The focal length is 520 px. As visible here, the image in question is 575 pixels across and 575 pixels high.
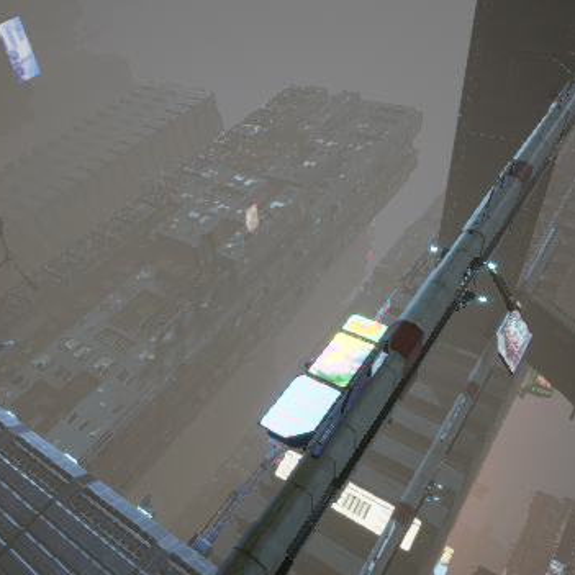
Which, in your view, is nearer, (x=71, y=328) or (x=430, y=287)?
(x=430, y=287)

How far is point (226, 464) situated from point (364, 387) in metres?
60.9

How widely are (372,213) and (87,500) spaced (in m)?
64.1

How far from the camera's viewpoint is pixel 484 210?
16955 mm

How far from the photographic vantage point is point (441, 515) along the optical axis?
1348 inches

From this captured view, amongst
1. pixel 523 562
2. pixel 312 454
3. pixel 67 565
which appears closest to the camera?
pixel 312 454

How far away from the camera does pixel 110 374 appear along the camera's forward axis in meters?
49.0

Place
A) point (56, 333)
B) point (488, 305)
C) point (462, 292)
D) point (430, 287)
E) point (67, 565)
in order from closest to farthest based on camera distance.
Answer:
point (430, 287), point (462, 292), point (67, 565), point (488, 305), point (56, 333)

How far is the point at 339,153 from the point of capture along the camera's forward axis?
2977 inches

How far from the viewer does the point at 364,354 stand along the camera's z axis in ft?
46.8

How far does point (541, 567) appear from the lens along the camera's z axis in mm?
70734

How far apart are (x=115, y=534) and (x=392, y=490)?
783 inches

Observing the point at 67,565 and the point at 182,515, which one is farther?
the point at 182,515

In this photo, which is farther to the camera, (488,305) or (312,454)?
(488,305)

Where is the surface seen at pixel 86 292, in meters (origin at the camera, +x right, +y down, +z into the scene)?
(-23.32, 0.74, 58.69)

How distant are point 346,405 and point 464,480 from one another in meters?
32.5

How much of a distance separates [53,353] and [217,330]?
17.0 m

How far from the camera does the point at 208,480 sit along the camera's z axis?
218 feet

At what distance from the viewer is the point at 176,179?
75.2 meters

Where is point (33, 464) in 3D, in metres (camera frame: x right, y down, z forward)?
(-13.69, 9.55, 26.30)

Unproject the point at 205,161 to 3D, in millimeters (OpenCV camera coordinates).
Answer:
(-11769, -17211, 74539)

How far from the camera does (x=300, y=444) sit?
12.2m

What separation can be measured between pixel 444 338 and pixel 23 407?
3960 centimetres
